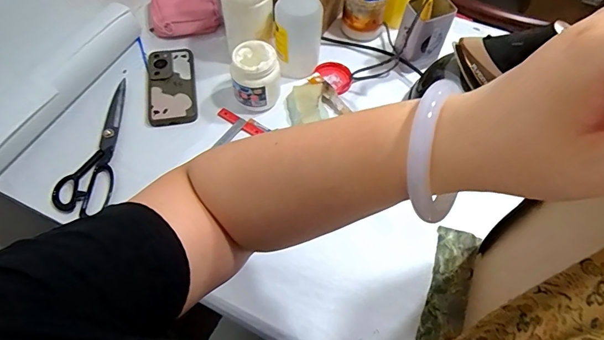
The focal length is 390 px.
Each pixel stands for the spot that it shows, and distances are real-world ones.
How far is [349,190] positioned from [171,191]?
0.560 ft

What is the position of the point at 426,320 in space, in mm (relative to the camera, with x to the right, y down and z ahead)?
(157, 189, 492)

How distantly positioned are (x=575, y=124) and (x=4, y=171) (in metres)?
0.704

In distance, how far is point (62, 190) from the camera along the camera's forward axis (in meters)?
0.576

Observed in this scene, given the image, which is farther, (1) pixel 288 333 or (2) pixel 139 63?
(2) pixel 139 63

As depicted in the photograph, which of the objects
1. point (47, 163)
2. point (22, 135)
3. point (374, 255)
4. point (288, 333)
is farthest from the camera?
point (47, 163)

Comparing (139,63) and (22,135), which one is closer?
(22,135)

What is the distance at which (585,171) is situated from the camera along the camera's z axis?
0.156 m

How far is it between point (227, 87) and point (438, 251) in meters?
0.436

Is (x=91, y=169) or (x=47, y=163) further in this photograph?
(x=47, y=163)

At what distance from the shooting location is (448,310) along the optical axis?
501 mm

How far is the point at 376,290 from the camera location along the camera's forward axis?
51.1cm

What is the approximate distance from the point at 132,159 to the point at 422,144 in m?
0.525

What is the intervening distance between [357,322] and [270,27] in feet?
1.610

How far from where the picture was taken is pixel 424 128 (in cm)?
20.9

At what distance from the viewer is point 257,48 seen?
0.625 metres

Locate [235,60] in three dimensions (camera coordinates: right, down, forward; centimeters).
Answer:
(-10.3, -17.0, 60.4)

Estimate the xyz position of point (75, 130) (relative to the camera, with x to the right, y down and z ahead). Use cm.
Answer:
(-39.3, -6.8, 67.9)

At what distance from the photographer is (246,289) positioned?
19.52 inches

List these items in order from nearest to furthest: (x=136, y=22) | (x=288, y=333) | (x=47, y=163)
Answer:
(x=288, y=333), (x=47, y=163), (x=136, y=22)

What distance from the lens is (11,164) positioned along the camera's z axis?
0.594m

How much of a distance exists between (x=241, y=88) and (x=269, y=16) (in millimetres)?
138

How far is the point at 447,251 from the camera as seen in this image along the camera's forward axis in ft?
1.769
